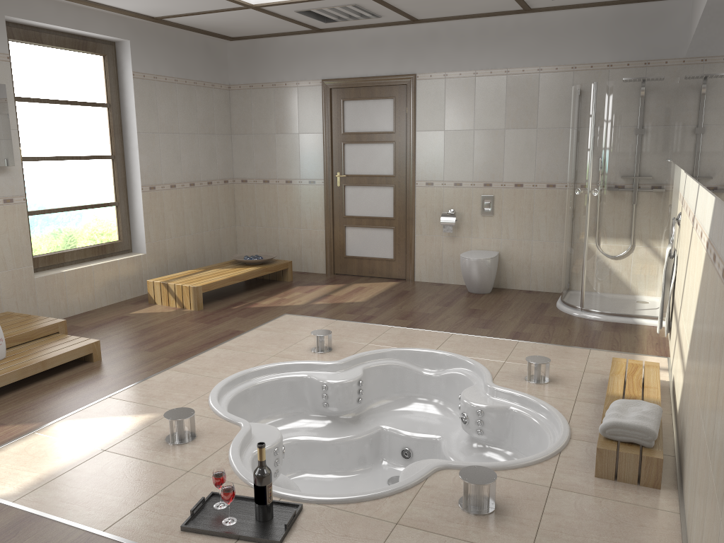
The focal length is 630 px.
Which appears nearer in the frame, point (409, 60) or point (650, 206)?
point (650, 206)

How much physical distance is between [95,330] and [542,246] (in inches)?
162

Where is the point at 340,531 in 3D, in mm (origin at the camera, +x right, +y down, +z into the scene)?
(-81, 977, 2357)

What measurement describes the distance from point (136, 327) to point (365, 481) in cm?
235

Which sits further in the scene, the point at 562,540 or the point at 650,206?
the point at 650,206

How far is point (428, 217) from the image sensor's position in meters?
6.53

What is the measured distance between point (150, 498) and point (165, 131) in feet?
15.0

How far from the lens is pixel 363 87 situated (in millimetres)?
6585

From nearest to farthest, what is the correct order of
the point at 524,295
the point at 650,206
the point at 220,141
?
the point at 650,206, the point at 524,295, the point at 220,141

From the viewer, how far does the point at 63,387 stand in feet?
12.5

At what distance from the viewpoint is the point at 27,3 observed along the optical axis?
4.87 meters

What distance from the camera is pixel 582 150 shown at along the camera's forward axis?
16.7 feet

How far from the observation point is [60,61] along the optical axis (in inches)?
212

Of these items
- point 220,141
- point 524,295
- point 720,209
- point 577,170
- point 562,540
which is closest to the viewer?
point 720,209

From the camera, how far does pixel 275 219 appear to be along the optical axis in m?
7.31

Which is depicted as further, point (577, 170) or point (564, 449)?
point (577, 170)

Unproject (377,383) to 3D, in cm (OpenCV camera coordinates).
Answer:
(11, 78, 434)

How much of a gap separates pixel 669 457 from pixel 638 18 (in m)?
4.08

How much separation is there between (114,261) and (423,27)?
12.3ft

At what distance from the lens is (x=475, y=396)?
3730mm

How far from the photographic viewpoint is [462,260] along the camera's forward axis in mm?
5993

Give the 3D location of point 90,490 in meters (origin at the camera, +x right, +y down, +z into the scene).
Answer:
(-1.15, 0.93, 2.66)

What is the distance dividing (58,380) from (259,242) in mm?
3728
